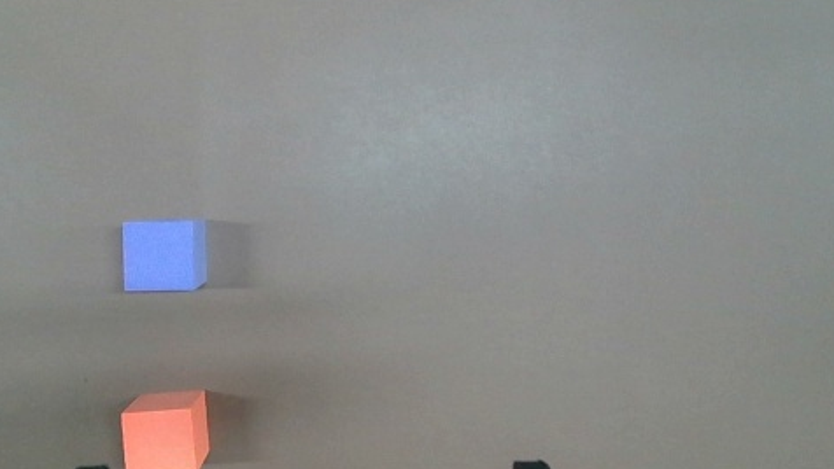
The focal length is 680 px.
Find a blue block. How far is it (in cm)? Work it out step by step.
Location: (165, 251)
Opposite edges: (123, 256), (205, 256)
Apparent span = 205 − 123 = 82 px
Physical span ≈ 6.9 cm
Distance from the camera = focal length × physical span / apparent span = 680 × 6.9 / 82 = 57.2 cm
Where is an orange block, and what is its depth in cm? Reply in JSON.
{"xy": [165, 431], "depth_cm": 59.1}
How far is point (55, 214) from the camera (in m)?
0.639
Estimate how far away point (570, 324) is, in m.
0.657
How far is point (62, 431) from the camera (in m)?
0.651
